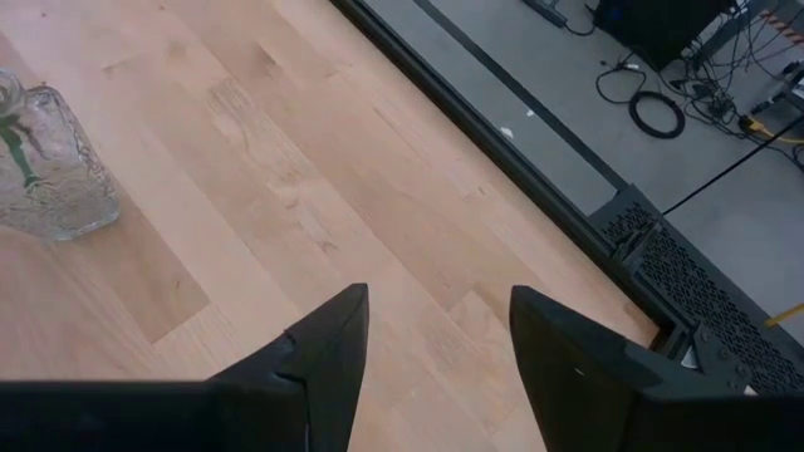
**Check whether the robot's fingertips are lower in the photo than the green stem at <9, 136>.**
Yes.

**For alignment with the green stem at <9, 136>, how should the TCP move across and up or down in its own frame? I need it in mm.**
Shift 228 mm to the left and 25 mm up.

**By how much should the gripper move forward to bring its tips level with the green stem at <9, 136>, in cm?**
13.0 cm from the fingertips.

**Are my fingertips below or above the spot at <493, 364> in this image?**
The fingertips appear above the spot at <493, 364> in the image.

